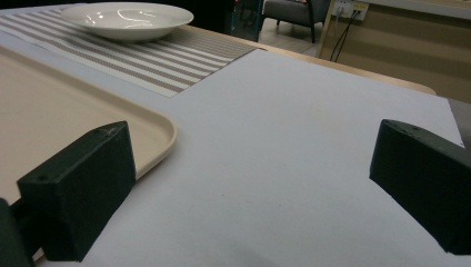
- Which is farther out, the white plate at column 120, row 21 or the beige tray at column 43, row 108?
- The white plate.
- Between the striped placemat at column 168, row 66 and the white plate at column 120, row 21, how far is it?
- 218 millimeters.
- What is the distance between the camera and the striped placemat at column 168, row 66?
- 336 millimeters.
